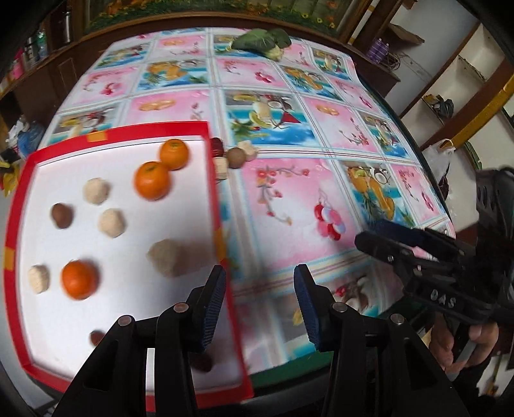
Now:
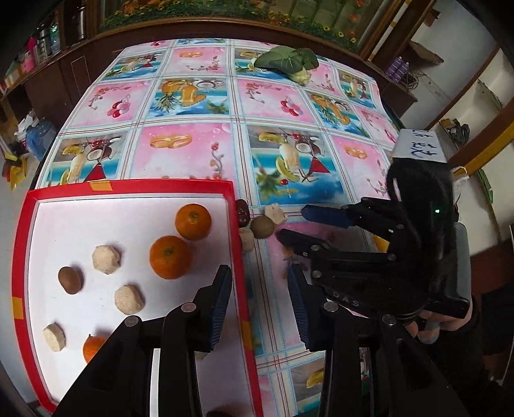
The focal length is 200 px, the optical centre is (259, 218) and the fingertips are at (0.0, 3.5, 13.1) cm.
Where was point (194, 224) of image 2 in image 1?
[173, 151]
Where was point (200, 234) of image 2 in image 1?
[180, 161]
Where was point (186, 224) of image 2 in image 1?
[167, 153]
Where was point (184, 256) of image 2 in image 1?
[164, 177]
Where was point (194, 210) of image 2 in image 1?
[174, 142]
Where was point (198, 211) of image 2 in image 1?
[177, 142]
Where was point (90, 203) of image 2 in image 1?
[84, 156]
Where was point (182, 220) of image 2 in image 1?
[164, 151]
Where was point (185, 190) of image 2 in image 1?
[168, 133]
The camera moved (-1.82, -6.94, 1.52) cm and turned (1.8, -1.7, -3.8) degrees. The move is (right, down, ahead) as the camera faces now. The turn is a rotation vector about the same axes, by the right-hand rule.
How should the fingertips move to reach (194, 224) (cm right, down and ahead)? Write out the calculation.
In image 1: (173, 151)
Lens distortion: too large to triangulate
Depth ≈ 16.3 cm
Right of the camera ≈ -5.5 cm
Down from the camera ≈ 0.5 cm
From the fingertips = (right, down, depth) - fingertips = (-5.5, 0.5, 16.3) - (0.0, 3.5, 13.1) = (-5.5, -3.0, 3.2) cm
Between the fingers? no
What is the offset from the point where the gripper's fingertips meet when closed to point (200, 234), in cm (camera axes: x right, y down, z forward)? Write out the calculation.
In image 1: (180, 161)
Lens distortion: too large to triangulate
Depth ≈ 16.9 cm
Right of the camera = (x - centre x) * depth / focal length = (200 - 259) * 16.9 / 200 = -5.0 cm
Down from the camera = (y - centre y) * depth / focal length = (234 - 218) * 16.9 / 200 = 1.4 cm
From the fingertips = (right, down, depth) - fingertips = (-5.0, 1.4, 16.9) - (0.0, 3.5, 13.1) = (-5.0, -2.1, 3.8) cm
Between the fingers? no
